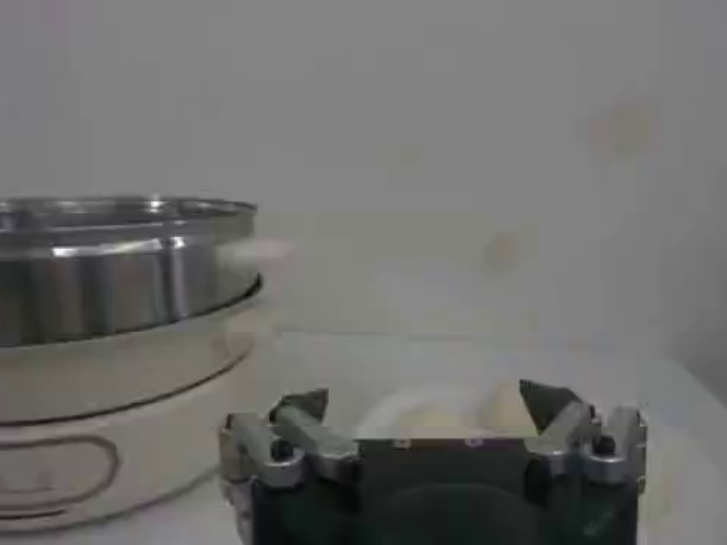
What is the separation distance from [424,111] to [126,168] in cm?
47.5

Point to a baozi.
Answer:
[437, 413]

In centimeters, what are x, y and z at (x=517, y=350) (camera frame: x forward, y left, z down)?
(70.9, -23.2, 11.7)

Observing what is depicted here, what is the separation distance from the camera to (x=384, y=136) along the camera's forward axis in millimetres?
691

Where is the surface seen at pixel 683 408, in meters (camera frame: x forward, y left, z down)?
(0.519, -0.367, 0.155)

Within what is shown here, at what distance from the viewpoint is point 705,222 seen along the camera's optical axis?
2.052 ft

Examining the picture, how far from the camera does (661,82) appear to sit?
60.5 cm

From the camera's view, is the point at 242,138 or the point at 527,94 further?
the point at 242,138

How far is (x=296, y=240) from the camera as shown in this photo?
2.450ft

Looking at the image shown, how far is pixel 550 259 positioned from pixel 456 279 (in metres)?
0.137

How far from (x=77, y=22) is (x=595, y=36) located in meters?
0.753

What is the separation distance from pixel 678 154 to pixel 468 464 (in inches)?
26.35

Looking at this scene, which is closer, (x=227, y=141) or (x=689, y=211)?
(x=689, y=211)

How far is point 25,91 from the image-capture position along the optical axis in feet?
2.627

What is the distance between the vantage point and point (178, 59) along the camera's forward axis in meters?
0.741

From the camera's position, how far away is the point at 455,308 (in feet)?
2.346

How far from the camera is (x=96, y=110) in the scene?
2.566 ft

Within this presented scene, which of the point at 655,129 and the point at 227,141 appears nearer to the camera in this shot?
the point at 655,129
